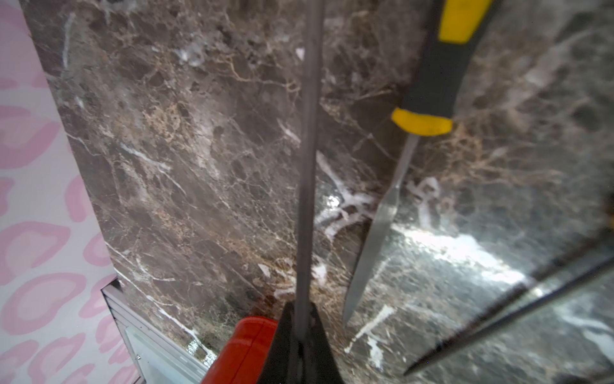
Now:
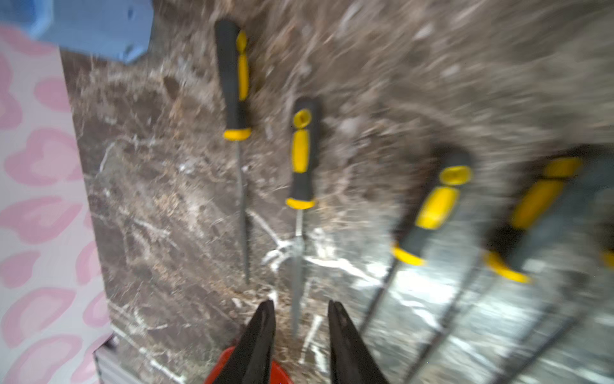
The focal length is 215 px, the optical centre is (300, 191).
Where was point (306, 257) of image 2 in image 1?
[395, 225]
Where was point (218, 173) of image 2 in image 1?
[249, 65]
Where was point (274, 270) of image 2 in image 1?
[329, 237]
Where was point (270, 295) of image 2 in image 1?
[316, 269]
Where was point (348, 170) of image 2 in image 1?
[564, 48]
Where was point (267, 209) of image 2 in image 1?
[335, 137]
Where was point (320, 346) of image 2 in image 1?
[381, 341]
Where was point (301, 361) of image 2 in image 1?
[347, 350]
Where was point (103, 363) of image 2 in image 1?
[112, 300]
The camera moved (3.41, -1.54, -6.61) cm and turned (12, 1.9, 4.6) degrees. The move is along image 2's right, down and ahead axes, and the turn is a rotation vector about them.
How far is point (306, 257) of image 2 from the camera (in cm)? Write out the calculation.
Match in image 1: (395, 225)
Lens distortion: small
Without the rotation = (395, 225) rotated by (-12, -1.9, -4.6) degrees = (396, 265)
Shift in x = 396 - 306 = 90 px
Pixels from centre = 396 - 300 = 96 px
Depth = (focal length · move right - pixels from centre · move ahead) / shift = (215 · 3.41 - 96 · (-6.61)) / 90 = (733.15 - (-634.56)) / 90 = 1367.71 / 90 = 15.2 cm
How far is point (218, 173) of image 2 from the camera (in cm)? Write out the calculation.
Match in image 1: (249, 65)
Lens distortion: small, but non-square pixels can throw off triangulation
Estimated depth ≈ 16.5 cm
